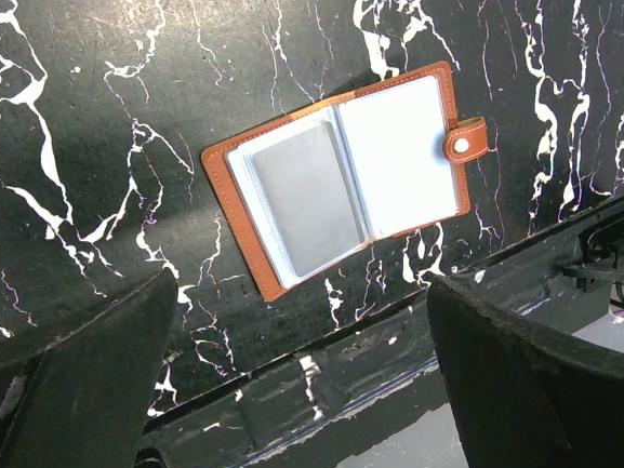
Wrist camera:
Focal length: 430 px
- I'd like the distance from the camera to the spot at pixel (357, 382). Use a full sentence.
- The range from the camera to the spot at pixel (357, 382) is 34.2 cm.
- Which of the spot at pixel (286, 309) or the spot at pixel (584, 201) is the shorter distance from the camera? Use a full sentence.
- Depth-wise, of the spot at pixel (286, 309) and the spot at pixel (584, 201), the nearer is the spot at pixel (286, 309).
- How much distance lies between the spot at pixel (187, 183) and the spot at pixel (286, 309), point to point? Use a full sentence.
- A straight line from the spot at pixel (187, 183) to the spot at pixel (286, 309) would be 10.9 cm long.
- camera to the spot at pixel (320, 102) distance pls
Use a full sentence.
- From the lens, the spot at pixel (320, 102) is about 25.3 cm away.
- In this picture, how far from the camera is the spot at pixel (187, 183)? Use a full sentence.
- The spot at pixel (187, 183) is at a depth of 23.7 cm.
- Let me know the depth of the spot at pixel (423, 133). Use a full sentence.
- In this image, the depth of the spot at pixel (423, 133) is roughly 25.7 cm.
